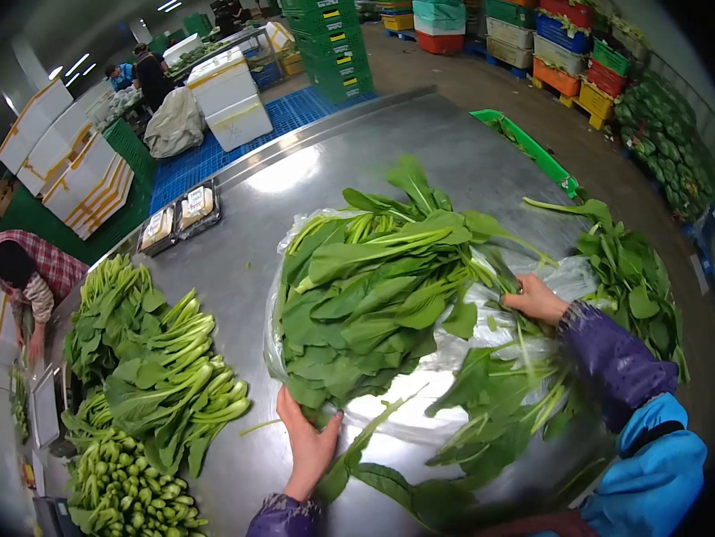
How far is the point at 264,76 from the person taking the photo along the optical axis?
2.38m

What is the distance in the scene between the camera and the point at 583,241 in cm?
41.8

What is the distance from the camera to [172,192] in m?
1.73

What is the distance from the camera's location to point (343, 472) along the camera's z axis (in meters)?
0.34

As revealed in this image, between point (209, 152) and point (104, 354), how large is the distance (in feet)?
6.46

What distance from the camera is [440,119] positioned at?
0.67m

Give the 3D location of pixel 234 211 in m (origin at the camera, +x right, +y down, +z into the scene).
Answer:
(-0.327, -0.155, 0.675)

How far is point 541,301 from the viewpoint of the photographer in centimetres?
34.7

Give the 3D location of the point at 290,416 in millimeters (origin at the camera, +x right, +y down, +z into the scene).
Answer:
(-93, 210, 342)

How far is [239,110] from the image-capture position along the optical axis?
63.22 inches

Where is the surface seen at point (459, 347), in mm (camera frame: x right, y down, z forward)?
(169, 129, 420)

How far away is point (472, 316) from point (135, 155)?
8.625 ft

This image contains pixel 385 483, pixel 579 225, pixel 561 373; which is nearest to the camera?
pixel 385 483

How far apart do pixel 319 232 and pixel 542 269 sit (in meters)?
0.43

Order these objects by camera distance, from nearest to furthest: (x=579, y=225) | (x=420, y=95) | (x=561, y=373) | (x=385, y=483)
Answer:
(x=385, y=483) → (x=561, y=373) → (x=579, y=225) → (x=420, y=95)

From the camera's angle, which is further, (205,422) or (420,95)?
(420,95)

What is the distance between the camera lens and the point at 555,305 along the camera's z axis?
328 mm

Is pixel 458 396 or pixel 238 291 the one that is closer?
pixel 458 396

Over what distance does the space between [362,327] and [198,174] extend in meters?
2.05

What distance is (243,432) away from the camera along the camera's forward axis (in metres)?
0.40

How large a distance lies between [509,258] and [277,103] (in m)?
2.46

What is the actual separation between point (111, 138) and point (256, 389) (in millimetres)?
2307
